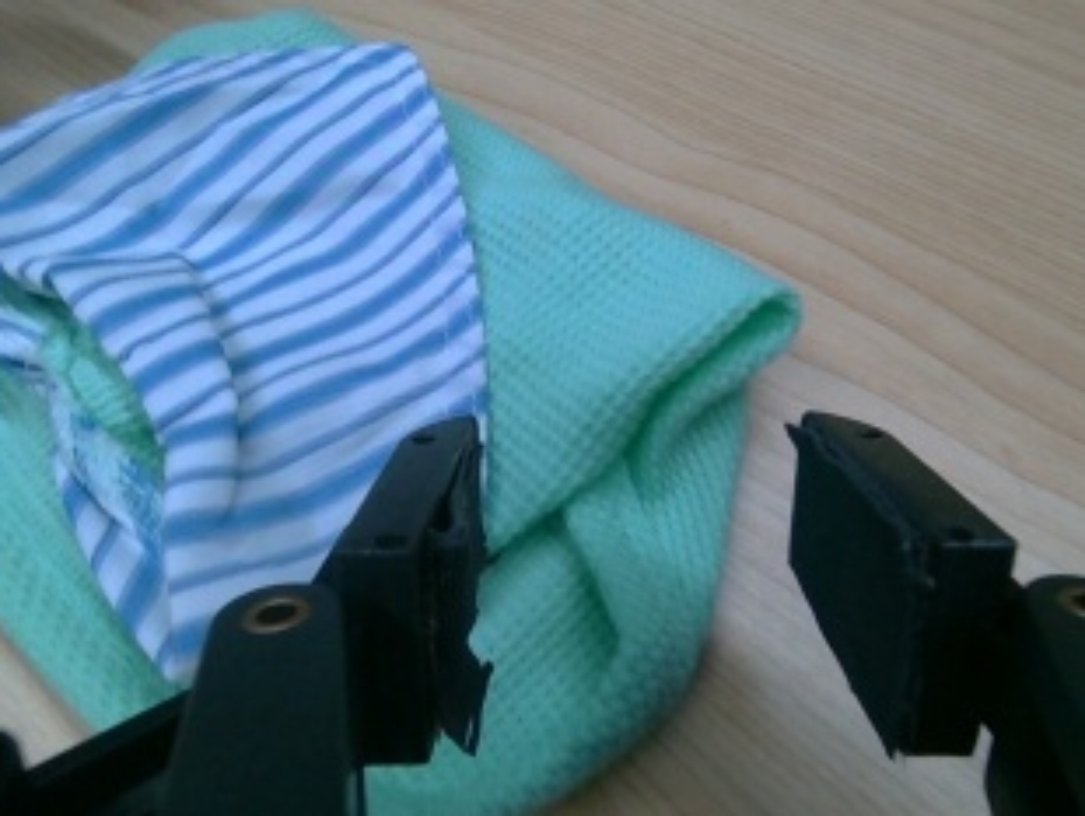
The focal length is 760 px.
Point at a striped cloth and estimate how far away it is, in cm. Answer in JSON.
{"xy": [194, 236], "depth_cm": 14.1}
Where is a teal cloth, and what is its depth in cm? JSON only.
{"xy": [635, 323], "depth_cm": 13.6}
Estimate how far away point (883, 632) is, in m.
0.075
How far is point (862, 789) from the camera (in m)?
0.115
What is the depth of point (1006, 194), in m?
0.176
